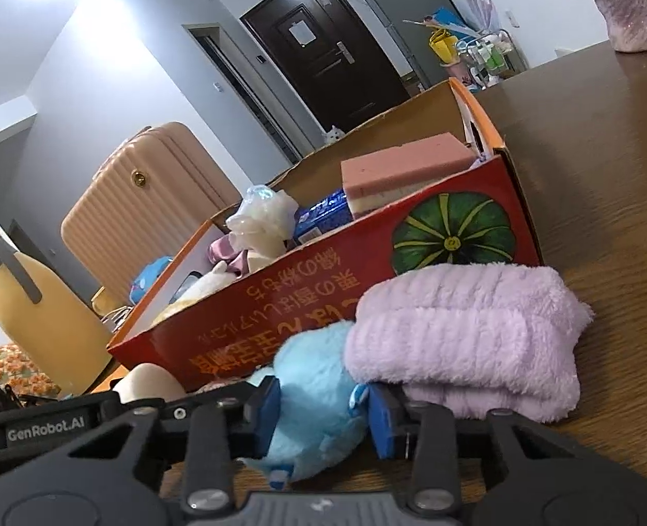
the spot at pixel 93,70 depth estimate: 2.422 m
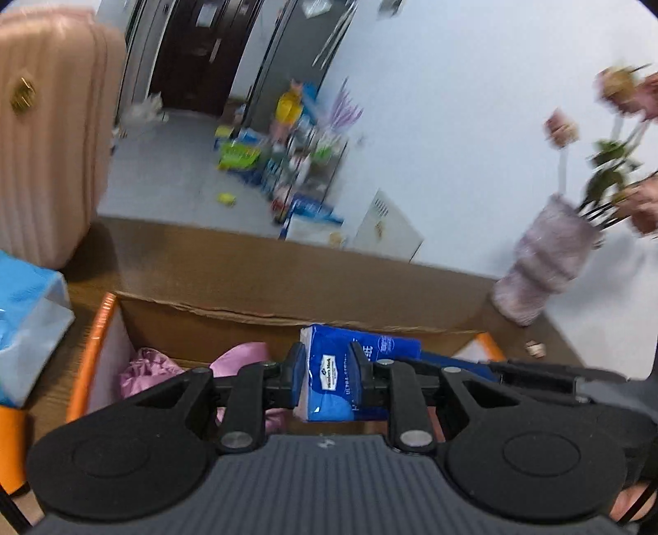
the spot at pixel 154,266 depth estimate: 0.287 m
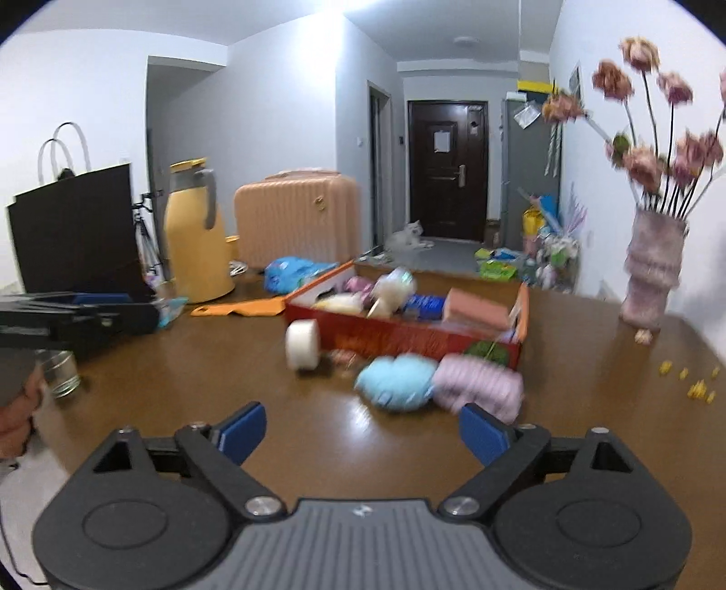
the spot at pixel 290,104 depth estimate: 2.594 m
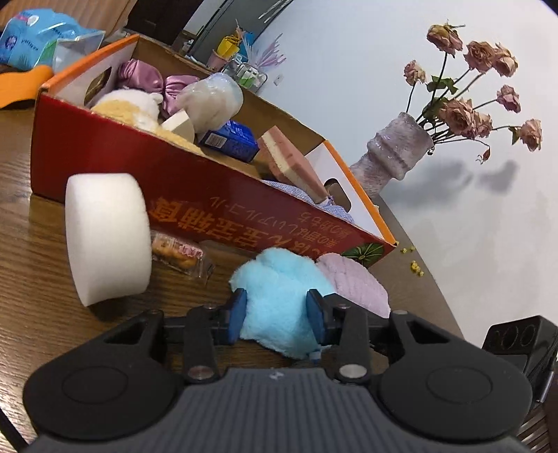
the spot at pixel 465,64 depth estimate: 0.629 m
